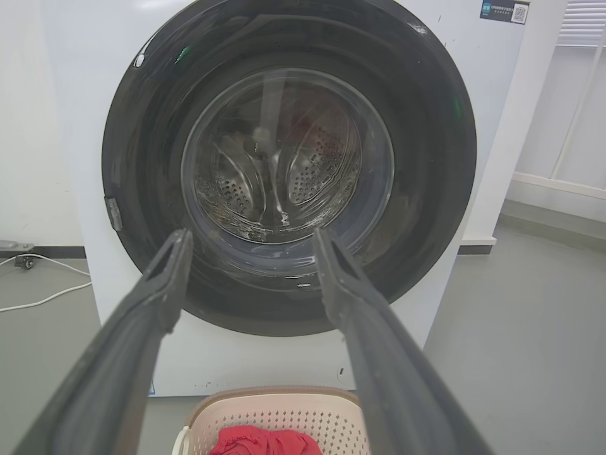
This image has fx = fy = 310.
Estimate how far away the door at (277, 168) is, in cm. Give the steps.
True size ≈ 48.5 cm
Opposite edges: (102, 168), (475, 168)
Size in pixels = 475 − 102 = 373 px
Depth = focal length × true size ÷ size in pixels = 310 × 48.5 ÷ 373 = 40.3 cm
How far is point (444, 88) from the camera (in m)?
0.36
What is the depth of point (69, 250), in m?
1.14
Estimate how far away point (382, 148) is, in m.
0.45
